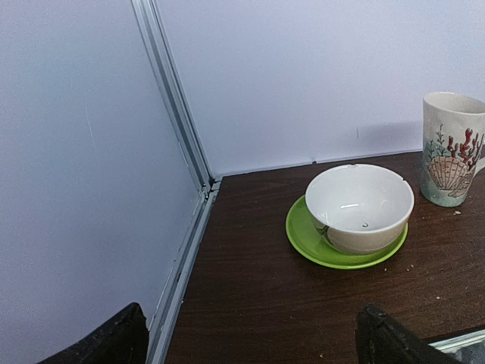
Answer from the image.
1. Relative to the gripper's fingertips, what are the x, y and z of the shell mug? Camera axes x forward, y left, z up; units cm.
(11.9, -22.6, 13.3)
